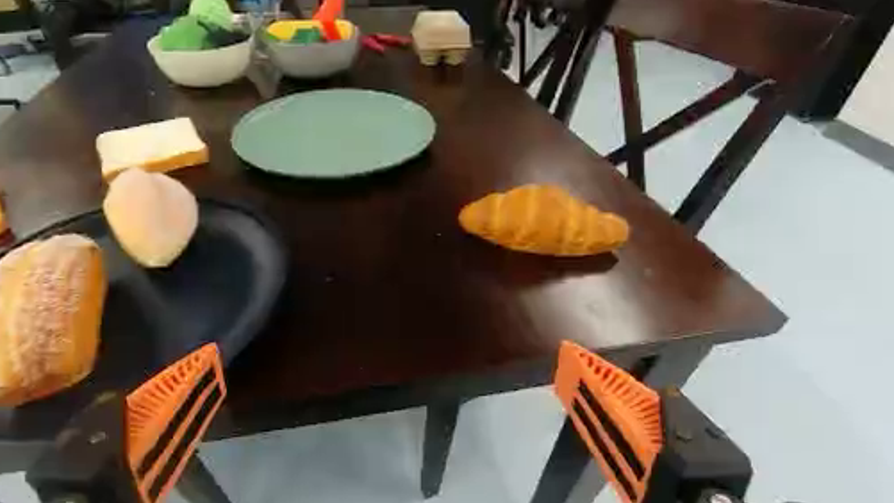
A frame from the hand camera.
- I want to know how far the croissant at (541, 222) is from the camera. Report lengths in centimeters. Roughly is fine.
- In camera coordinates, the croissant at (541, 222) has a depth of 35 cm.
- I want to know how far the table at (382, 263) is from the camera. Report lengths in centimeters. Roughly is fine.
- In camera coordinates, the table at (382, 263) has a depth of 36 cm.
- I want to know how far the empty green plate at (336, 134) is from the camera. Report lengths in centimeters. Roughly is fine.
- In camera coordinates, the empty green plate at (336, 134) has a depth of 54 cm.
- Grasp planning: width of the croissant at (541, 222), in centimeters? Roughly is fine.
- From the image, the width of the croissant at (541, 222) is estimated at 6 cm.
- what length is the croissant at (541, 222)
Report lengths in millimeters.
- The overall length of the croissant at (541, 222) works out to 137 mm.
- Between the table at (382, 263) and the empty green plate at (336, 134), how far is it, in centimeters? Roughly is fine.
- The empty green plate at (336, 134) and the table at (382, 263) sit about 25 cm from each other.
